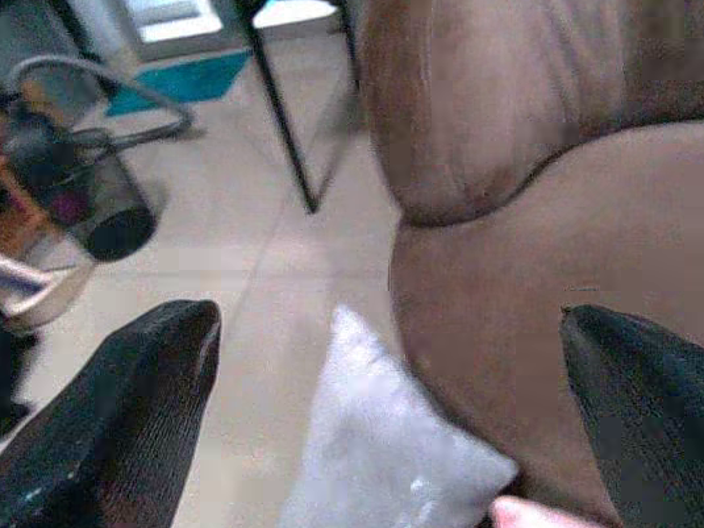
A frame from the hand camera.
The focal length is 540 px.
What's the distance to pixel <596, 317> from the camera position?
92 mm
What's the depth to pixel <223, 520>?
822 mm
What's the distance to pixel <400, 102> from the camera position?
531 mm
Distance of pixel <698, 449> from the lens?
63 mm
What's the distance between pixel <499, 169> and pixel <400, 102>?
138 mm
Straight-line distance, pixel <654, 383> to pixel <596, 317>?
21 mm
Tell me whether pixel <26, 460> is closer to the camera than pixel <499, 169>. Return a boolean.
True
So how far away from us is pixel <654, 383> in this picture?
72 mm
